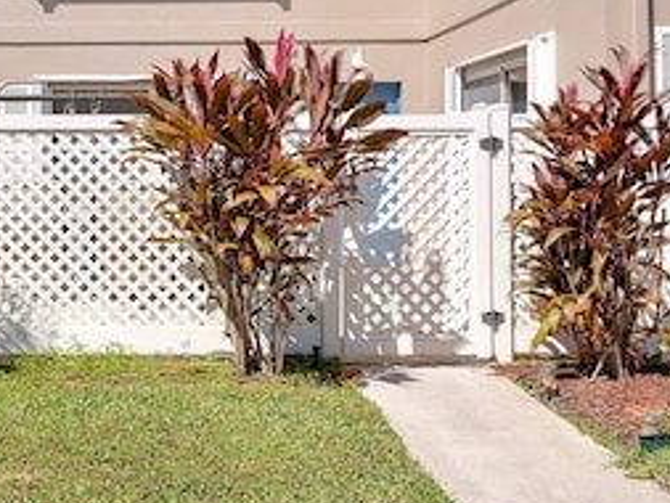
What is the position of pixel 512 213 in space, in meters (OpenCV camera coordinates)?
(1.19, -0.29, 7.34)

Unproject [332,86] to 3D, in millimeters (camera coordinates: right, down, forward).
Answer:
(-18, -1082, 6602)

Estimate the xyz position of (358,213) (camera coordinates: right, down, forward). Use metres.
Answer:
(0.16, -0.29, 7.43)

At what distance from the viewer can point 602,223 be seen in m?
6.88

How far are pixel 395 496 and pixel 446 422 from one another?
158cm

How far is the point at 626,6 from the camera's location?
770 centimetres

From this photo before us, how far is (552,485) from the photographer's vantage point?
5.17m

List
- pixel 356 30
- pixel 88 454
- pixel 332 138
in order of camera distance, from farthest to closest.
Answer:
pixel 356 30 > pixel 332 138 > pixel 88 454

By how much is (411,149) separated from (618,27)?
174cm

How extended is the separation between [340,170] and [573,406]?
6.50 feet

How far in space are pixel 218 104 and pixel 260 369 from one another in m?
1.87

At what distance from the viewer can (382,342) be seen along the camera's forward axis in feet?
25.0

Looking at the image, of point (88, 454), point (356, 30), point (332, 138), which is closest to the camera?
point (88, 454)

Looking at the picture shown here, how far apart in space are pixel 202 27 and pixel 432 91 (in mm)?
2673

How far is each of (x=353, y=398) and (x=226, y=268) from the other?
3.72 feet

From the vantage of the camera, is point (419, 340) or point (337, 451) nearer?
point (337, 451)

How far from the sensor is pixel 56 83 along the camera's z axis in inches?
433

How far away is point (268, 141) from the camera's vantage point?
642 centimetres

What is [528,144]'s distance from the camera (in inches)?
309

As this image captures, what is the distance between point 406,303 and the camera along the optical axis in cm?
765

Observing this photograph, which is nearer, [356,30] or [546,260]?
[546,260]

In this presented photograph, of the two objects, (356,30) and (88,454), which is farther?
(356,30)

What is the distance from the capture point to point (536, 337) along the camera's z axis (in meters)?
6.96
